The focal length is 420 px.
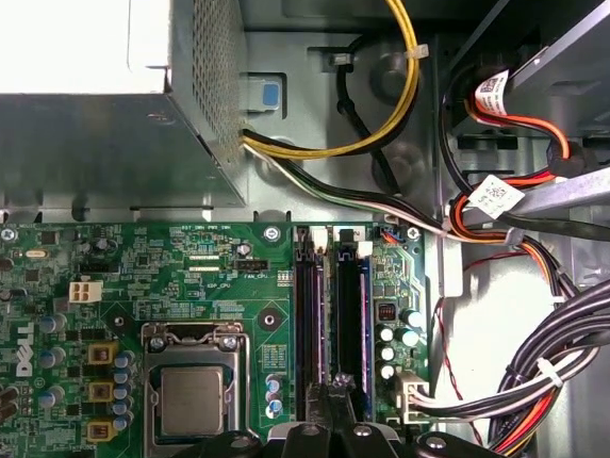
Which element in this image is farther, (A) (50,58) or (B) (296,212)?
(B) (296,212)

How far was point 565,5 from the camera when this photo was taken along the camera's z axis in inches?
5.37

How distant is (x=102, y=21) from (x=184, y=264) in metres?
0.150

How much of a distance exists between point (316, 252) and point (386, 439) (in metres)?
0.115

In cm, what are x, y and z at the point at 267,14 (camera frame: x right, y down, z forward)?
(-1.9, -11.2, 22.1)

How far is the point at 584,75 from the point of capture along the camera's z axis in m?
0.155

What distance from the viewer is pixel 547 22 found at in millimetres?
145

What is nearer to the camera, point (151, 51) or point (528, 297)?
point (151, 51)

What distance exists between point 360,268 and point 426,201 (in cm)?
6.0

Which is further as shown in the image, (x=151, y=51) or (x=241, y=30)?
(x=241, y=30)

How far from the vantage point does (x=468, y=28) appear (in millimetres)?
229

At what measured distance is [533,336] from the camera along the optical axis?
0.172 m

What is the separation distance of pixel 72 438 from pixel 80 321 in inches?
2.25

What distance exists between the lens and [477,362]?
228 millimetres

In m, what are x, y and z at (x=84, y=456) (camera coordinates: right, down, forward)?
(-0.108, 0.111, 0.202)

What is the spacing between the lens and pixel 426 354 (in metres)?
0.209

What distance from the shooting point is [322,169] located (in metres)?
0.228
